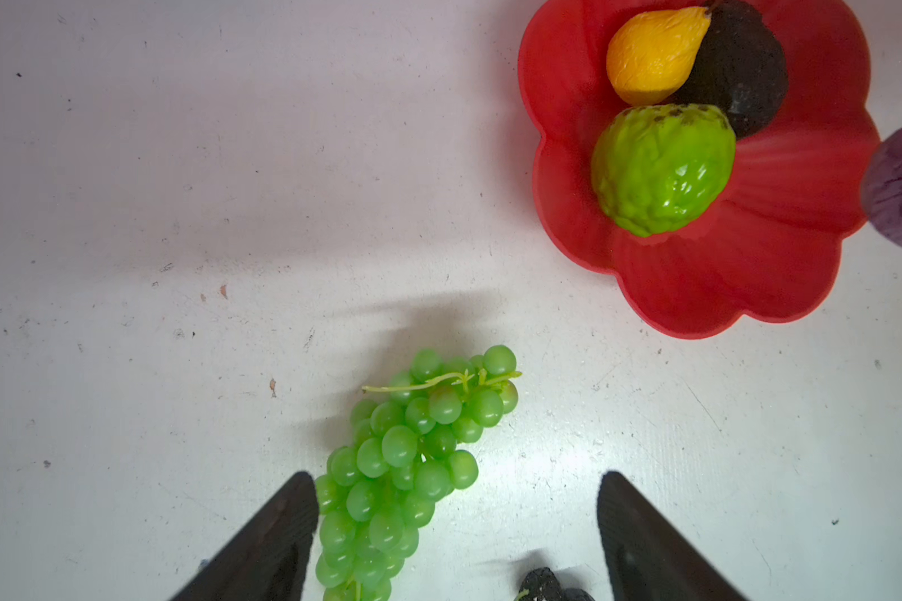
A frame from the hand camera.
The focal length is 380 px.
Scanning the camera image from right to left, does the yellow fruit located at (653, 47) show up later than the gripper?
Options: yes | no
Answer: no
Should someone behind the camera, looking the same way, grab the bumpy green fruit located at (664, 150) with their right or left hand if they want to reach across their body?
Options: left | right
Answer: left
